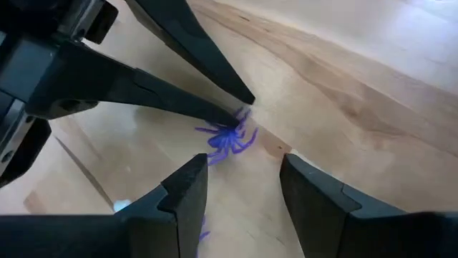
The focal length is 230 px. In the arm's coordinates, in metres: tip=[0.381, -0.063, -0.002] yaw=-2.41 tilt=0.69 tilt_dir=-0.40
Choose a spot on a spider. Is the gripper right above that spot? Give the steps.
Spider: at (228, 137)
Spot straight below the gripper: (251, 168)
Offset right in the image ≈ -0.011 m
Offset up in the image ≈ 0.015 m
Image right, in the arm's axes = (cos(yaw), sin(yaw)) = (cos(-2.41), sin(-2.41)) = (-0.744, -0.668)
Image up, in the arm's axes = (-sin(yaw), cos(yaw)) = (0.668, -0.744)
Move = offset right × image right + offset up × image up = -0.011 × (-0.744, -0.668) + 0.015 × (0.668, -0.744) = (0.018, -0.004) m
New position = tip + move = (0.381, -0.063) + (0.018, -0.004) = (0.399, -0.067) m
Length of the move = √(0.018² + (-0.004)²) = 0.018 m
Lined up (within 0.02 m)? 0.018 < 0.02, so yes
